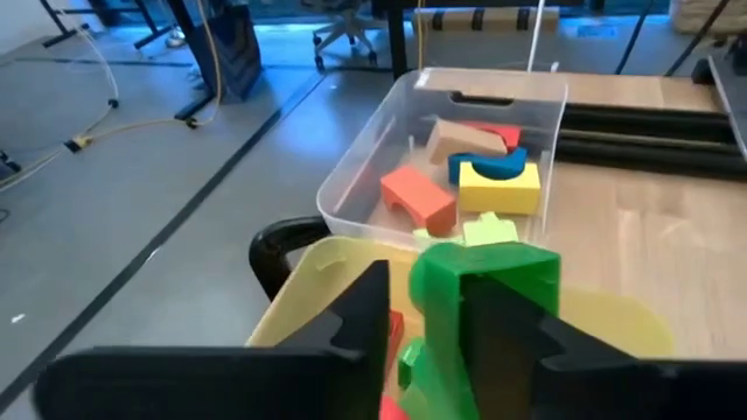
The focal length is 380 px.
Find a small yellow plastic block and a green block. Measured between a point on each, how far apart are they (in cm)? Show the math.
Small yellow plastic block: at (502, 196), depth: about 29.0 cm
Green block: at (522, 266), depth: about 9.6 cm
Gap across the image: about 6.5 cm
Depth gap = 29.0 - 9.6 = 19.4 cm
Distance = sqrt(gap across the image^2 + depth gap^2) = sqrt(6.5^2 + 19.4^2) = 20.5 cm
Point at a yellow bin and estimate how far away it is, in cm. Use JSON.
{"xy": [613, 316], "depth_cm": 17.6}
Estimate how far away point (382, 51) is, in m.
2.695
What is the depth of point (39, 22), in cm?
375.1
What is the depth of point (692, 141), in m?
0.320
